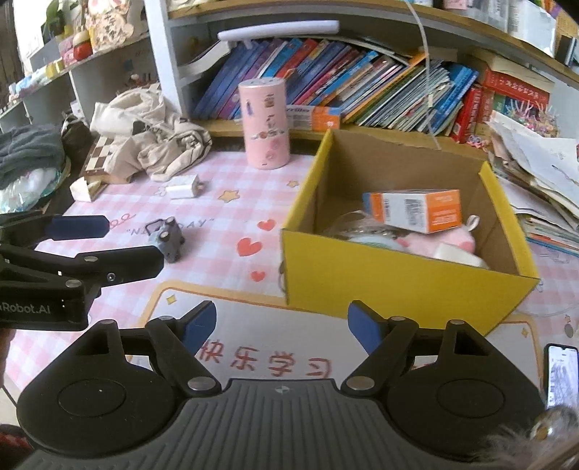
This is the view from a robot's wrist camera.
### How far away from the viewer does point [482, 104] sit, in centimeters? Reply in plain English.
42 cm or so.

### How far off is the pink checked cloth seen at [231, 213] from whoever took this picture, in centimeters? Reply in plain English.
Roughly 42 cm.

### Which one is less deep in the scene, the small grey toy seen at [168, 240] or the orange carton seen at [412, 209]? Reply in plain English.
It's the orange carton.

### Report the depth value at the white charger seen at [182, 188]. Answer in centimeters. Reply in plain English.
I'd say 44 cm.

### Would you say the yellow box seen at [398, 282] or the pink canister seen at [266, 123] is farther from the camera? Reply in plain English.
That's the pink canister.

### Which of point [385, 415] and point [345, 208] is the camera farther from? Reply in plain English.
Point [345, 208] is more distant.

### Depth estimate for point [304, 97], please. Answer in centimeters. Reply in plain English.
53 cm, roughly.

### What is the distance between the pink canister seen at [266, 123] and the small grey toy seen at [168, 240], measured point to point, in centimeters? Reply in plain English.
Around 26 cm.

